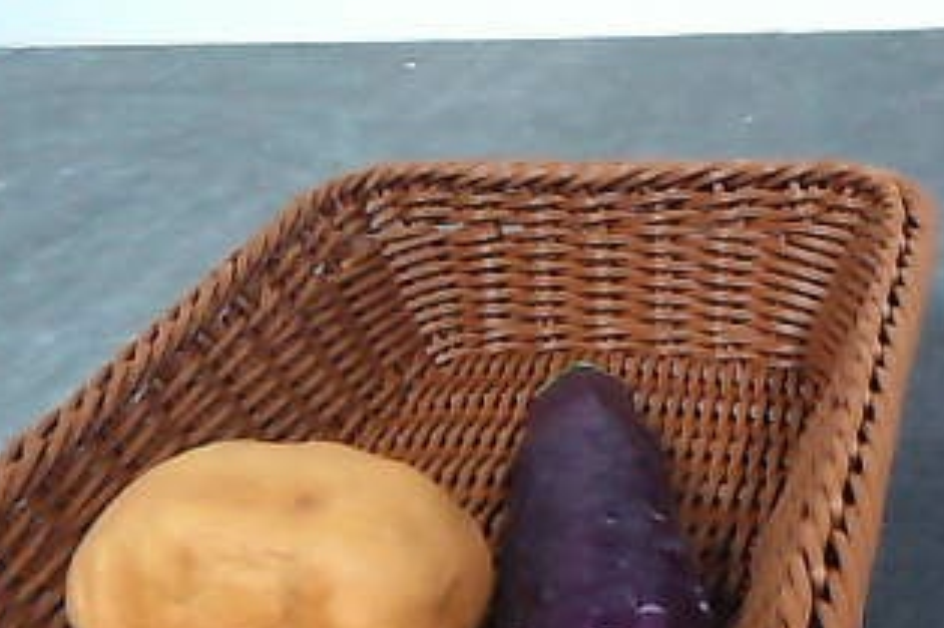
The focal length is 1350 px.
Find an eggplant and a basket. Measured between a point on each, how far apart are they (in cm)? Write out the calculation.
Eggplant: at (602, 587), depth: about 25.9 cm
Basket: at (395, 317), depth: about 42.5 cm
Difference in the image plane: about 9.9 cm
Depth difference = 42.5 - 25.9 = 16.6 cm
Distance = sqrt(difference in the image plane^2 + depth difference^2) = sqrt(9.9^2 + 16.6^2) = 19.3 cm
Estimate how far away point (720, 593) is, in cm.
32.0
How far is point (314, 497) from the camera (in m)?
0.26
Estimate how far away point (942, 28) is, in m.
0.71
